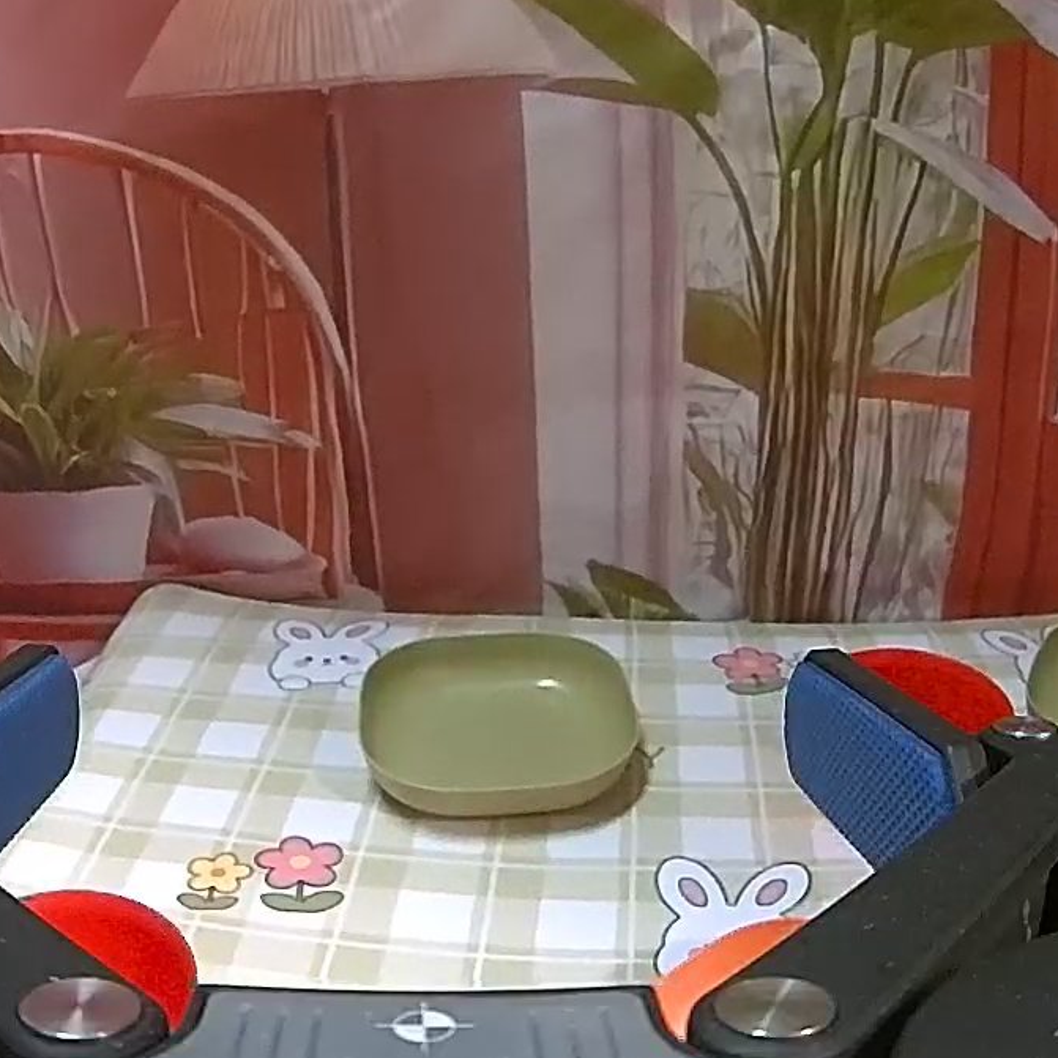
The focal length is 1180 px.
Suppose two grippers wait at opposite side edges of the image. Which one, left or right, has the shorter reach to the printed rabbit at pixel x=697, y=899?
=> right
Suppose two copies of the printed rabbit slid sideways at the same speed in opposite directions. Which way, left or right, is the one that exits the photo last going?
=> left
